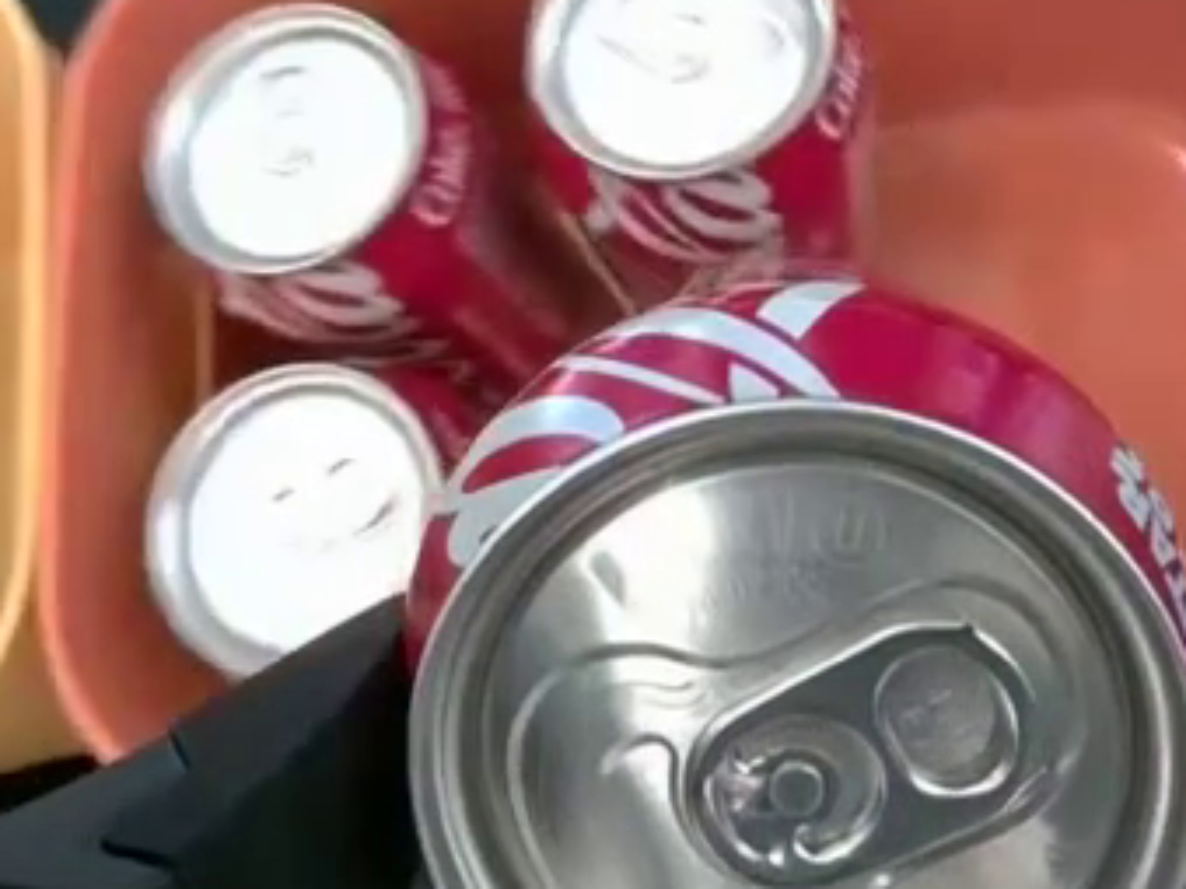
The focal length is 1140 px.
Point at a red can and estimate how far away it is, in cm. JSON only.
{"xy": [316, 169], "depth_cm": 20.8}
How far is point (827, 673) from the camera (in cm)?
8.3
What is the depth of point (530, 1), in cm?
24.7
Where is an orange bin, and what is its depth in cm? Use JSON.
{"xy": [1180, 8], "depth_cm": 26.1}
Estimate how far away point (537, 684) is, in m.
0.085
